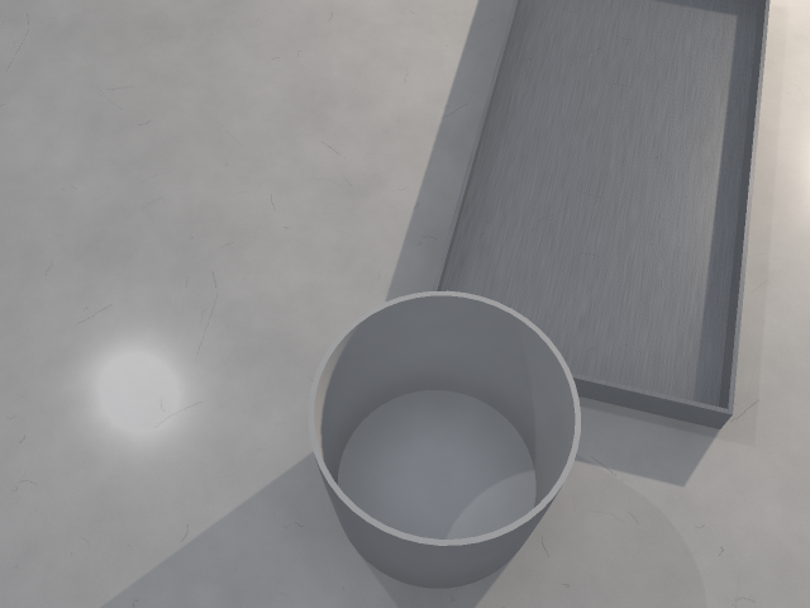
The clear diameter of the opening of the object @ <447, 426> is 4.5 inches.
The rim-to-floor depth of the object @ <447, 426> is 3.9 inches.
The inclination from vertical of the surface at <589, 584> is 90 degrees.
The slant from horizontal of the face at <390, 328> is 88 degrees.
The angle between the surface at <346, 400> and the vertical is 3 degrees.
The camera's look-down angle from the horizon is 61 degrees.
